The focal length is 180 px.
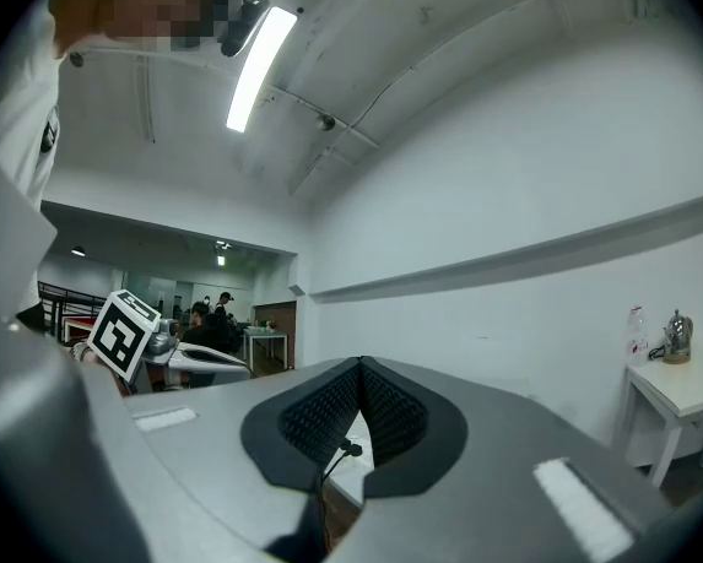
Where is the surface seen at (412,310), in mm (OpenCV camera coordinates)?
(517, 255, 1504)

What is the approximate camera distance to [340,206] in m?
2.412

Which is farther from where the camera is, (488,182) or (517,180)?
(488,182)

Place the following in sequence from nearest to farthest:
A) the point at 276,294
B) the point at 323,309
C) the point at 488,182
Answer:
the point at 488,182
the point at 323,309
the point at 276,294

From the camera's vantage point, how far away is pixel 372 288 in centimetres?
195.6

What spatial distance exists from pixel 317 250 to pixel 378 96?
7.111 feet

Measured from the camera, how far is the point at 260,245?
260.9cm

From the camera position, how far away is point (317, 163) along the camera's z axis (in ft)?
7.211

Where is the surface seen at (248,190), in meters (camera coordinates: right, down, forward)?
(-1.667, -1.418, 2.545)

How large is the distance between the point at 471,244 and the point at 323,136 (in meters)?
2.266

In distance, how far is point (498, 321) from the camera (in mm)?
947

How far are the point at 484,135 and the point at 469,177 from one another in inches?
14.53

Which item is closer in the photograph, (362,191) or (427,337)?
(427,337)

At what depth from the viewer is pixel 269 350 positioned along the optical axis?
15.036ft

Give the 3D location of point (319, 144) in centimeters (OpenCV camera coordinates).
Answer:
(-46.5, -187.5, 213.2)

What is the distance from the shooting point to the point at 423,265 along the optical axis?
129.4cm

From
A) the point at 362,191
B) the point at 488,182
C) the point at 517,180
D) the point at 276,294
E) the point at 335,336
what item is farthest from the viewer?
the point at 276,294

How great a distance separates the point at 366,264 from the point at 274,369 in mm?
3219

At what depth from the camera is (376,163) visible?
1891 mm

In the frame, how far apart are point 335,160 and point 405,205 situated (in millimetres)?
1413

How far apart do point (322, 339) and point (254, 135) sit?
2978 millimetres

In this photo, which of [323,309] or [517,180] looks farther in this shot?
[323,309]

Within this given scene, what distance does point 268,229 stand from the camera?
2.689m
